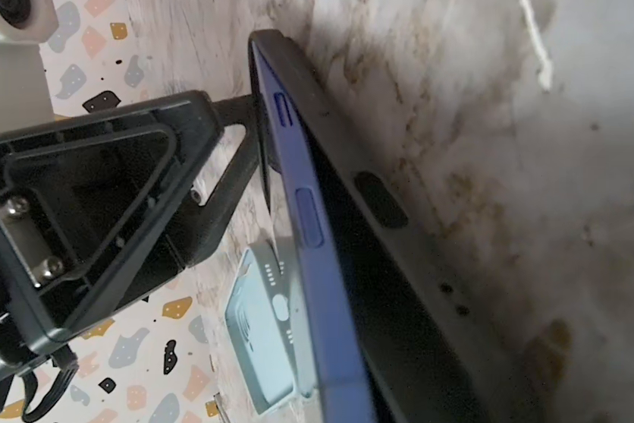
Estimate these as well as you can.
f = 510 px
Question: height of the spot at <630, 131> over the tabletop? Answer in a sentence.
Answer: It's 0mm up.

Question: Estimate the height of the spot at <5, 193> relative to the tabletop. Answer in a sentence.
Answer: It's 96mm up.

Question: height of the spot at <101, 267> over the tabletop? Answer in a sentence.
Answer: It's 74mm up.

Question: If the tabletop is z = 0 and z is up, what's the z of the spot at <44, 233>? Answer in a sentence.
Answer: Its height is 88mm.

